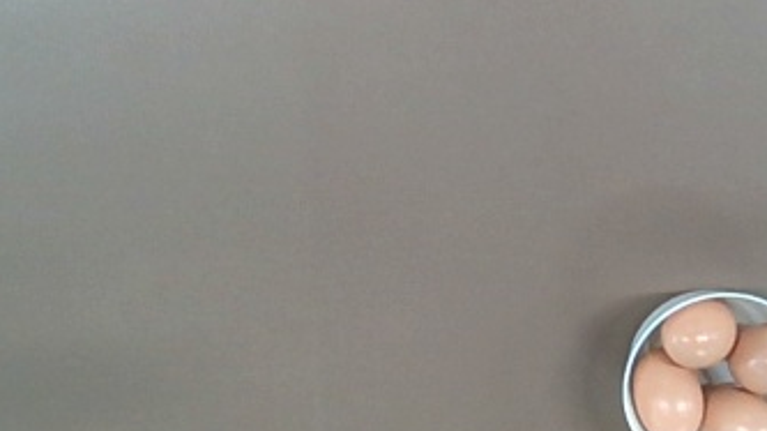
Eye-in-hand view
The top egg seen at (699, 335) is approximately 2 inches in width.
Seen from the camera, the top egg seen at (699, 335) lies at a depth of 20 inches.
